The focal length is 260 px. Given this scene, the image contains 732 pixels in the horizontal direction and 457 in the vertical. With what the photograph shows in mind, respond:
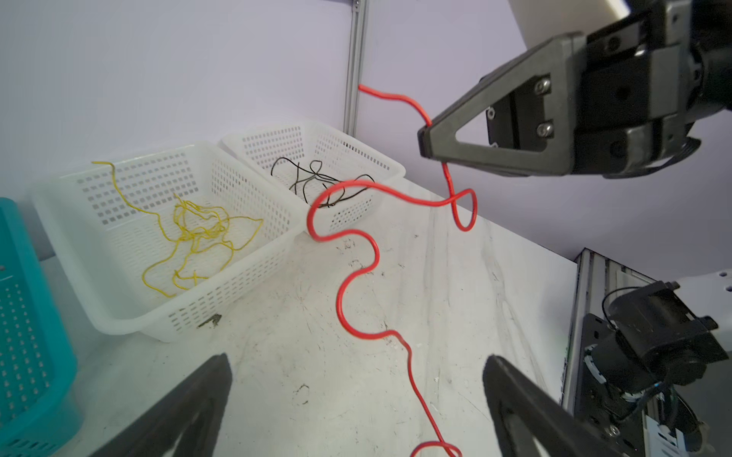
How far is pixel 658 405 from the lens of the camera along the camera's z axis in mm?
356

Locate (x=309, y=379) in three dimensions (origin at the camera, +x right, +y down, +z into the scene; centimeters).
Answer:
(-6.3, 18.4, 32.9)

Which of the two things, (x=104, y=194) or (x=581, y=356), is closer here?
(x=581, y=356)

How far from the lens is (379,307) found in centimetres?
42.0

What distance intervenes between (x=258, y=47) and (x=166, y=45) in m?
0.175

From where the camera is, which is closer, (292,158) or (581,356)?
(581,356)

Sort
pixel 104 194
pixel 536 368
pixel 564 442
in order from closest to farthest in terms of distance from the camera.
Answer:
pixel 564 442, pixel 536 368, pixel 104 194

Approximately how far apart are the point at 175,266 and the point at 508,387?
48.2 centimetres

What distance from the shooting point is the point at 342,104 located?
2.707ft

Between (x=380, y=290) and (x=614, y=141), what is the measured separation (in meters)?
0.364

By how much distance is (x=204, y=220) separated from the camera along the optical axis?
504 millimetres

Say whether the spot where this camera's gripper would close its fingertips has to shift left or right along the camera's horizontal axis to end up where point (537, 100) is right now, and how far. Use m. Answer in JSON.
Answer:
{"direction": "right", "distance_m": 0.097}

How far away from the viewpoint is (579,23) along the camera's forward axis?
0.140m

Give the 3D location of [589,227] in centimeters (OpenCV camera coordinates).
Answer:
(52.1, 0.5, 58.2)

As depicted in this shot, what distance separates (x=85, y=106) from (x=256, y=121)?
0.294m

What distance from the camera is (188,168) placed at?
0.529 metres

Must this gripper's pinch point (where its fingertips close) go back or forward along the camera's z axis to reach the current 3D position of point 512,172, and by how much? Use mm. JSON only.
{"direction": "forward", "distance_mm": 55}

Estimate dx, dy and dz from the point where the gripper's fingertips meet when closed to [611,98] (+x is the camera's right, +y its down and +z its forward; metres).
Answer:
(0.122, -0.108, 0.029)

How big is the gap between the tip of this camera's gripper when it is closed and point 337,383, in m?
0.274

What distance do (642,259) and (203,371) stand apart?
80.6 cm

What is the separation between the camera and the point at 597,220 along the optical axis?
569 mm

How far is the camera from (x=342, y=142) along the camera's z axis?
0.657 m

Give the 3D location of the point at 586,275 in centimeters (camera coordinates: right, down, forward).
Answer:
(47.8, 9.9, 54.1)

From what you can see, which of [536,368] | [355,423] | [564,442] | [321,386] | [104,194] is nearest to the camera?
[564,442]

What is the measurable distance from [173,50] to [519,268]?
0.748 metres

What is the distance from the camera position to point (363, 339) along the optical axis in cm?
37.7

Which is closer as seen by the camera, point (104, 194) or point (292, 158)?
point (104, 194)
